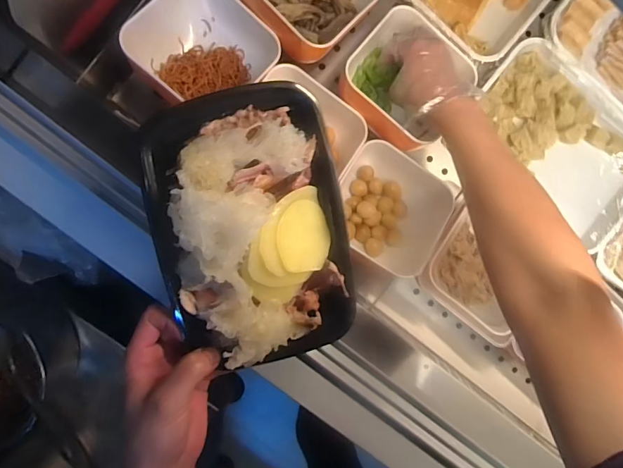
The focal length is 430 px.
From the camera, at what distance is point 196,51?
1.989 feet

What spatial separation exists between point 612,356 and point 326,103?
0.433m

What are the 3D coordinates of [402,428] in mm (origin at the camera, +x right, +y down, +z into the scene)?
(100, 214, 472)

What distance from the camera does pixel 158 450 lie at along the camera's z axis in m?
0.329

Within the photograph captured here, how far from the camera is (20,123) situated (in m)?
0.421

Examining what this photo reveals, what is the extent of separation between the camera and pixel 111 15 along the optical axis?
1.786 ft

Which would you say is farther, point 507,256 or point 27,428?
point 27,428

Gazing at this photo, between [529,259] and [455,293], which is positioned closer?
[529,259]

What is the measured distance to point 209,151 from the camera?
1.014 feet

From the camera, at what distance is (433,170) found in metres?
0.659

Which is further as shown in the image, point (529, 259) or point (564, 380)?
point (529, 259)

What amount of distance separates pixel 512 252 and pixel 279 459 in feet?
4.443

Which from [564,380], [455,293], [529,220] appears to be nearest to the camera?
[564,380]

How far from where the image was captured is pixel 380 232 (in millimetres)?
632

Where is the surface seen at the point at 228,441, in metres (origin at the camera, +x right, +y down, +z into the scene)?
(-0.279, 0.697, 1.462)

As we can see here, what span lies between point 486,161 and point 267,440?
1.351 m

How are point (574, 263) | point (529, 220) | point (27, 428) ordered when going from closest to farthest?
point (574, 263), point (529, 220), point (27, 428)

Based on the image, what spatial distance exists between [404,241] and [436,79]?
0.250 meters

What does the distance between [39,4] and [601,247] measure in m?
0.827

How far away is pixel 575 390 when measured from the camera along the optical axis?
0.294 metres

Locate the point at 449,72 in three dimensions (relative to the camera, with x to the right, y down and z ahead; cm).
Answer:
(16.8, -19.6, 52.0)

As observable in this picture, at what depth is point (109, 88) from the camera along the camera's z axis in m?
0.619

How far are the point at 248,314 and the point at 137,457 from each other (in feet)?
0.449
